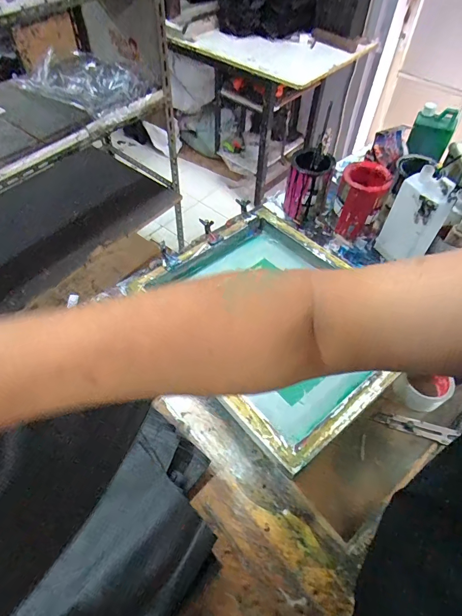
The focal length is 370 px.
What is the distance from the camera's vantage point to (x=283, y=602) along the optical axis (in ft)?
1.718

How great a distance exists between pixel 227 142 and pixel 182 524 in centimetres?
205.6

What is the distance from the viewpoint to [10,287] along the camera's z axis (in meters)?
1.207

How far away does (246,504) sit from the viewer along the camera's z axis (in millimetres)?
594

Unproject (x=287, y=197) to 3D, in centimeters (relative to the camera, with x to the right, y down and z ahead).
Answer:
(14.5, -28.4, 95.3)

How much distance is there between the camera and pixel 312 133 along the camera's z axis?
91.87 inches

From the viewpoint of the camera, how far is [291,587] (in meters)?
0.534

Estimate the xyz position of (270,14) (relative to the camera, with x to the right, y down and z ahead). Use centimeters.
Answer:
(24.9, -184.9, 233.7)

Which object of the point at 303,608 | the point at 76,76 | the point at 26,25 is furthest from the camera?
the point at 26,25

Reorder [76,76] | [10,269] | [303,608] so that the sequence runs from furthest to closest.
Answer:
[76,76] → [10,269] → [303,608]

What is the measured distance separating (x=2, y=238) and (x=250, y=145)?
1.499m

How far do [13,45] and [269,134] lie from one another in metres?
1.437

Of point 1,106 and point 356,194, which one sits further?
point 1,106

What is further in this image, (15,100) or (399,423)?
(15,100)

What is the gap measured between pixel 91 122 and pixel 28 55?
130.4 cm

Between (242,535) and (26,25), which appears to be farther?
(26,25)

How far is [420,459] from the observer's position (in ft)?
2.130

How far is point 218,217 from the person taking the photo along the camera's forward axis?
2.204 m

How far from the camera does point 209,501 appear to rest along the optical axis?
1.947ft

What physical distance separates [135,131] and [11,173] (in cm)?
174.5

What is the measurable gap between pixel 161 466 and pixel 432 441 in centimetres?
47.3

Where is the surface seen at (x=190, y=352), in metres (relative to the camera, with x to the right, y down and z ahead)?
(-0.024, 0.026, 0.219)

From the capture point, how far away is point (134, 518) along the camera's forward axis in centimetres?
54.9
